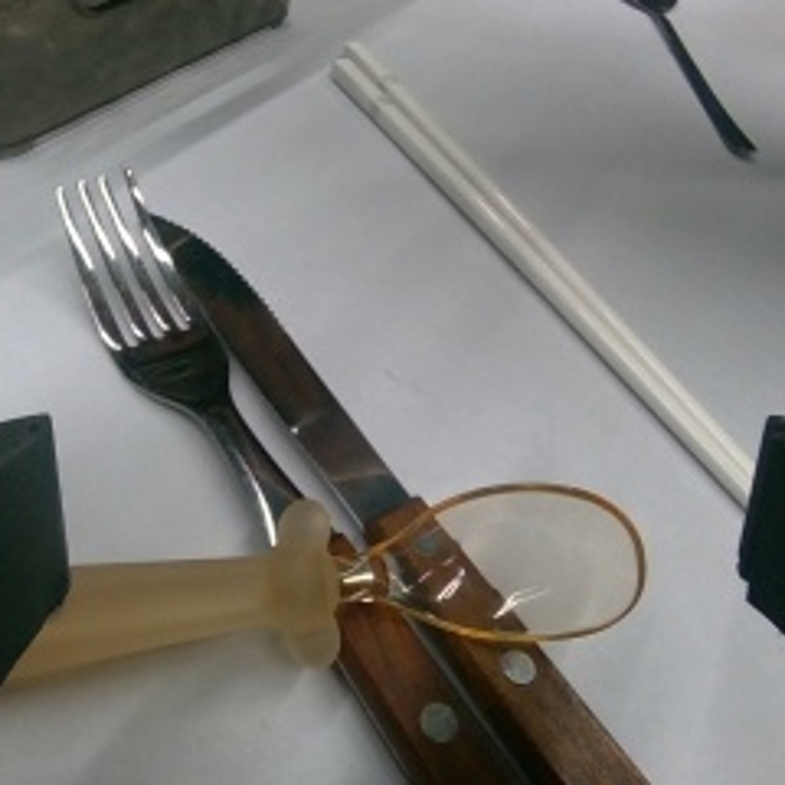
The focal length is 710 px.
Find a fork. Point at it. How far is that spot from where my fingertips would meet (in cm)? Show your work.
Where the fingertips would meet: pixel (397, 440), depth ≈ 11.4 cm
Fork: pixel (165, 348), depth ≈ 16.2 cm
Forward = object depth - fingertip depth = 16.2 - 11.4 = 4.8 cm
Right of the fingertips ≈ -4.9 cm
Down from the fingertips ≈ -1.8 cm
Distance = √(forward² + right² + down²) = √(4.8² + (-4.9)² + (-1.8)²) = 7.1 cm
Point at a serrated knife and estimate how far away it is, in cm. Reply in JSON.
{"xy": [531, 711], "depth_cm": 11.4}
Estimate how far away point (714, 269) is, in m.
0.224
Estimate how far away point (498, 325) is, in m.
0.191
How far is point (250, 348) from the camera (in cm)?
16.4
